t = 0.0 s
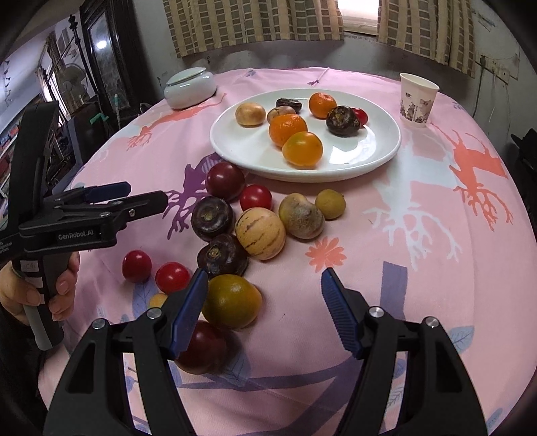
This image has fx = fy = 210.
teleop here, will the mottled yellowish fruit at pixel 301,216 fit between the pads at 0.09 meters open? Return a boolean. True
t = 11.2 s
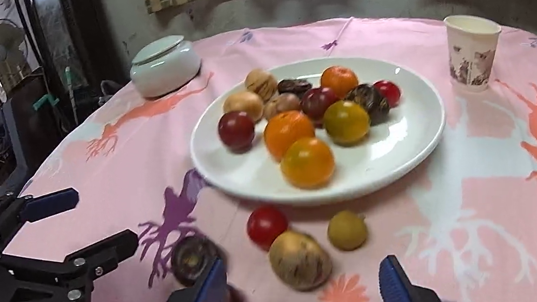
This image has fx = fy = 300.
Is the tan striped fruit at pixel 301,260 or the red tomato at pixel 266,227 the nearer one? tan striped fruit
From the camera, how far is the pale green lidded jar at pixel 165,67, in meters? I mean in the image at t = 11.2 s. 0.448
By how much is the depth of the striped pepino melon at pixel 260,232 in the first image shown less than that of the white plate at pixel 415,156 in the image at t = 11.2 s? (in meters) 0.066
